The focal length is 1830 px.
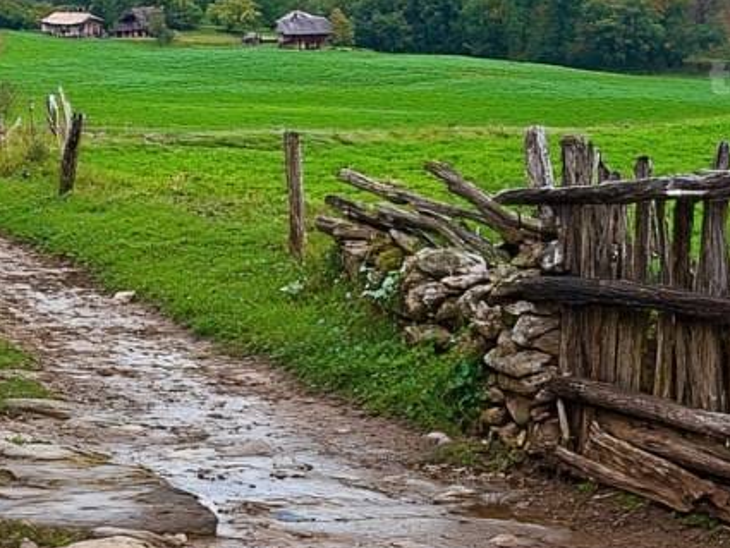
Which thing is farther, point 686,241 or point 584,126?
point 584,126

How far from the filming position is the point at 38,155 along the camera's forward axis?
1070 inches

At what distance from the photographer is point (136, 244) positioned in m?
20.1

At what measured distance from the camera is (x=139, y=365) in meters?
15.0

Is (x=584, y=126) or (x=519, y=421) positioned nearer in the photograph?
(x=519, y=421)

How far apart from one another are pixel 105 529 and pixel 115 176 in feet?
57.6

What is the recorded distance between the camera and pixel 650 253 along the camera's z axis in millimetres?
11639

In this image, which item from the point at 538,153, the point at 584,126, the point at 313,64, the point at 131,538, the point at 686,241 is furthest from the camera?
the point at 313,64

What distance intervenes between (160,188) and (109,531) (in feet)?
53.1

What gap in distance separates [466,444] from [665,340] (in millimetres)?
2134

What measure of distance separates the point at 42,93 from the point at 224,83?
10294mm

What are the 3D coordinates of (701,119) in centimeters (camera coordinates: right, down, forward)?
(964, -449, 5408)

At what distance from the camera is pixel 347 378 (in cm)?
1422

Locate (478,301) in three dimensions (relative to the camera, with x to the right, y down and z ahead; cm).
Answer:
(79, 19, 1315)

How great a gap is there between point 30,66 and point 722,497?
65170mm

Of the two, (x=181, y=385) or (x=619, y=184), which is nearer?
(x=619, y=184)

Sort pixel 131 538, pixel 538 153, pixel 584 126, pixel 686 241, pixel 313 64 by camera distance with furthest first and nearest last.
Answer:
pixel 313 64, pixel 584 126, pixel 538 153, pixel 686 241, pixel 131 538

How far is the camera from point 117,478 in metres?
10.4

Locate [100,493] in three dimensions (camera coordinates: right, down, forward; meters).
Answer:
(-1.45, 1.21, 10.02)

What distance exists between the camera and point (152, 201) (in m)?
23.1

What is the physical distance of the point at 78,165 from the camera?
26749 millimetres

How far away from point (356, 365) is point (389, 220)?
5.22 ft

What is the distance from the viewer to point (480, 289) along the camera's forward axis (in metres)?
13.2
